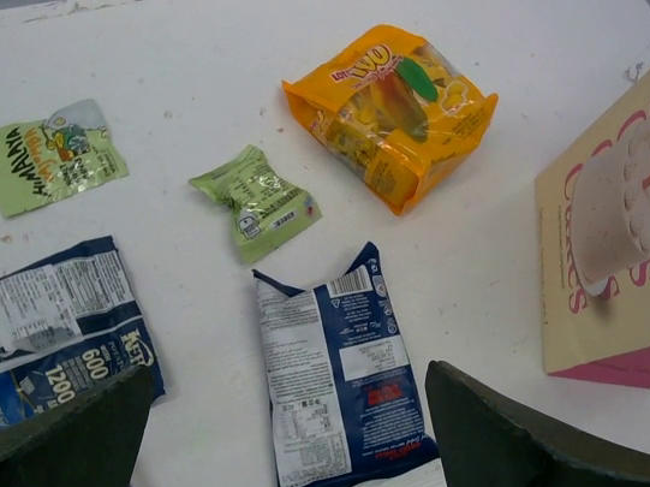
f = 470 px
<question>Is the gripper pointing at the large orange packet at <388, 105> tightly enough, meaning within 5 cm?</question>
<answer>No.</answer>
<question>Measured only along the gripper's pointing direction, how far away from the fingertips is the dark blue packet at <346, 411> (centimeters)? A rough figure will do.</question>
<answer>Approx. 9 cm.</answer>
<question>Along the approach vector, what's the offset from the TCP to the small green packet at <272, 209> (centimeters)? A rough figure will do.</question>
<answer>Approx. 25 cm.</answer>
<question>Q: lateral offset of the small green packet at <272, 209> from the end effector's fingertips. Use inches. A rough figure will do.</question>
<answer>Left by 1 in.</answer>
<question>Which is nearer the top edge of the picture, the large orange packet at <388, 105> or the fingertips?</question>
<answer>The large orange packet at <388, 105>.</answer>
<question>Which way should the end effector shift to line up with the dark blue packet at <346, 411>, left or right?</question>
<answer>Right.</answer>
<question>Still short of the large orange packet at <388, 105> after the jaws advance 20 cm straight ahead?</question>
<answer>Yes.</answer>
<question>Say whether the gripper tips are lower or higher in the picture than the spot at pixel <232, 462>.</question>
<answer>Higher.</answer>
